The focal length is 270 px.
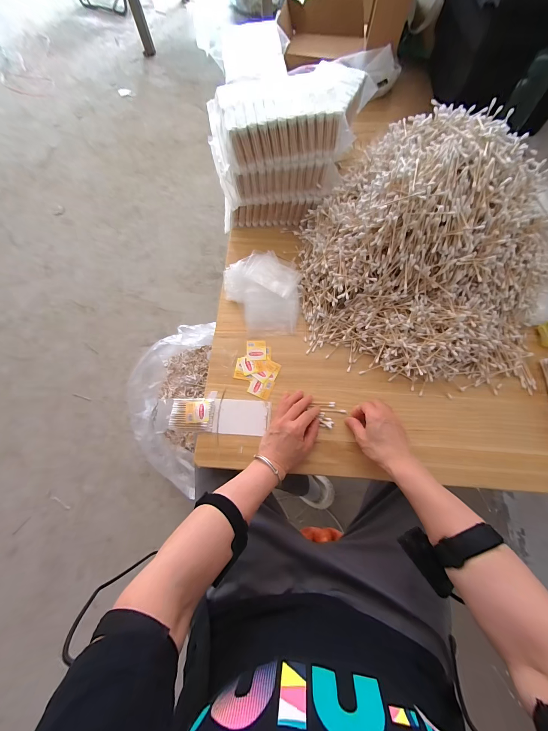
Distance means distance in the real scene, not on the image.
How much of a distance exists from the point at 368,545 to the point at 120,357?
112.3 cm

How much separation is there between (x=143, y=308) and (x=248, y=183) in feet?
2.946

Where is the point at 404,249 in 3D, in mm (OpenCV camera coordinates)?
(211, -188, 432)

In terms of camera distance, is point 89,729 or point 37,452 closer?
point 89,729

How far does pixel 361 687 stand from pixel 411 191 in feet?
1.831

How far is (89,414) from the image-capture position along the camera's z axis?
41.24 inches

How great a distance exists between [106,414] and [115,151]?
4.988ft

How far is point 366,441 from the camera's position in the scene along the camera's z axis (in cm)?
39.8

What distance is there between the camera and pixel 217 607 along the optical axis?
0.358 meters

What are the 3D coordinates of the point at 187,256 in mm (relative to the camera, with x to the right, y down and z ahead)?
(-398, -500, 1219)

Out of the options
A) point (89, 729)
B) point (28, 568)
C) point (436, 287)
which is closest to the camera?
point (89, 729)

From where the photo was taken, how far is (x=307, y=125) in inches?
17.27

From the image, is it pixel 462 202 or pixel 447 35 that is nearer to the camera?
pixel 462 202

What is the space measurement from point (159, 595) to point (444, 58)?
1.261 meters

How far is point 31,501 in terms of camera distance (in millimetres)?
958

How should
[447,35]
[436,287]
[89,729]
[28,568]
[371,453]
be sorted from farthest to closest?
[28,568]
[447,35]
[436,287]
[371,453]
[89,729]

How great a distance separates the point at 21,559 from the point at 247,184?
4.510 feet

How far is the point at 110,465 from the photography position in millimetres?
1005

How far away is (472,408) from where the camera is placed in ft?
1.487

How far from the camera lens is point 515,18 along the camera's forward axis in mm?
515

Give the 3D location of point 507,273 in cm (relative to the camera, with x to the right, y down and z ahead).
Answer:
(39.5, -15.5, 44.9)

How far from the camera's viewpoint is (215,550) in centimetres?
29.3

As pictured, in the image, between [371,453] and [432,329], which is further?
[432,329]
